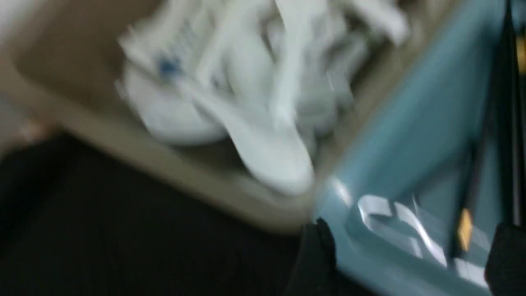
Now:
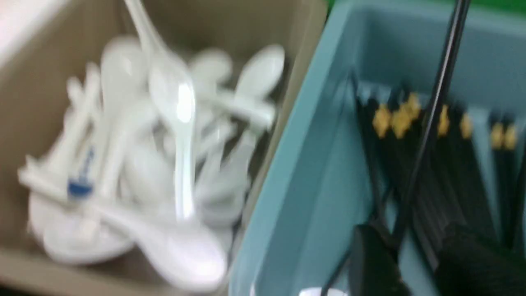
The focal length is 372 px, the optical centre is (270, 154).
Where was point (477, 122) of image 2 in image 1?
out of view
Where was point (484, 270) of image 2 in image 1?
on the gripper
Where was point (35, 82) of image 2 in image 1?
out of view
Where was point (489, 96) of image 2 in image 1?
out of view
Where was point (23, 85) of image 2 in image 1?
out of view
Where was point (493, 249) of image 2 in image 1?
on the gripper
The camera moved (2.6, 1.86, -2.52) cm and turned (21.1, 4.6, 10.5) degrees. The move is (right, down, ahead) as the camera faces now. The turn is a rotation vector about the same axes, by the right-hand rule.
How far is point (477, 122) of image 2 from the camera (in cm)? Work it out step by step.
In image 1: out of view, so can't triangulate
Estimated depth ≈ 32.9 cm
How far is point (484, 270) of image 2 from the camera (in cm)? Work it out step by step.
In image 1: it moves with the camera, so can't triangulate
Estimated depth ≈ 8.9 cm
